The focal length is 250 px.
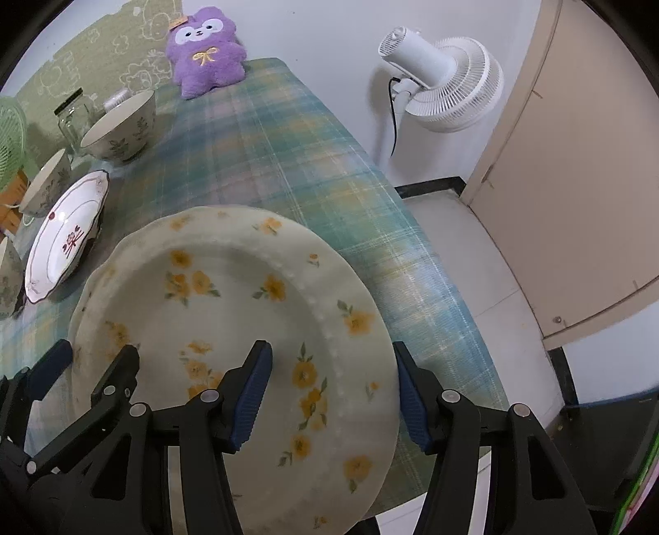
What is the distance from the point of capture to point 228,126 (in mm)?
252

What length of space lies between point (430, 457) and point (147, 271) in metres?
0.208

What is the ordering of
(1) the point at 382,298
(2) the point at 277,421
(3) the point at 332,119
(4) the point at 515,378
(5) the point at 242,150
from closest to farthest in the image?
(2) the point at 277,421
(1) the point at 382,298
(5) the point at 242,150
(3) the point at 332,119
(4) the point at 515,378

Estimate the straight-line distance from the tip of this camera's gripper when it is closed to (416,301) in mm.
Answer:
70

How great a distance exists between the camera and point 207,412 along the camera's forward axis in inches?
2.62

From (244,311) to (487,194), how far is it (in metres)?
1.218

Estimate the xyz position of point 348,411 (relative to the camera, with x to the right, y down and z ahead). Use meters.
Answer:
(0.008, 0.052, 0.093)

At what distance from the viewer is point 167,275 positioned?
0.134m

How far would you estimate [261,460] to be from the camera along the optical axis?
0.348 ft

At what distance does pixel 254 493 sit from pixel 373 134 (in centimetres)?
87.9

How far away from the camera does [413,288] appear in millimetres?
165

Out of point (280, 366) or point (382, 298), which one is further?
point (382, 298)

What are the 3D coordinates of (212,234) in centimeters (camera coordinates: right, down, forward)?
(-6.4, -2.6, 13.0)

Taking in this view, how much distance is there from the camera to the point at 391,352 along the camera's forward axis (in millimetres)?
104

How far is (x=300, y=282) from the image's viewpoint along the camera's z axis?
0.386ft

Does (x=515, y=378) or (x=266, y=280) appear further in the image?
(x=515, y=378)

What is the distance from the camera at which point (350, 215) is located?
0.621ft

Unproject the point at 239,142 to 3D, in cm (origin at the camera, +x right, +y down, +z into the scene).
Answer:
(-9.6, -15.1, 23.4)

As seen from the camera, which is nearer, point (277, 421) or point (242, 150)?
point (277, 421)

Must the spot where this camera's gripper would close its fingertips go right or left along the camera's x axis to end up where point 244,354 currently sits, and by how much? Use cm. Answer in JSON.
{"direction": "left", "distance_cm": 4.7}

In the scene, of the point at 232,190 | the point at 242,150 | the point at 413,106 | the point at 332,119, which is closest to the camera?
the point at 232,190

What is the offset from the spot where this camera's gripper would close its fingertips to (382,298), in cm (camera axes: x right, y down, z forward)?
(3.4, -2.6, 3.3)

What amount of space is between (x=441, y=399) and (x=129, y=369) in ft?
0.497

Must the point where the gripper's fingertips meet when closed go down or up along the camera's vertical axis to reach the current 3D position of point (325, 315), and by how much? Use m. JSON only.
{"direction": "up", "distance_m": 0.021}

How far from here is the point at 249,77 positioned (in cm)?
32.8

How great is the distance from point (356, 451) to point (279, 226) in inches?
4.45
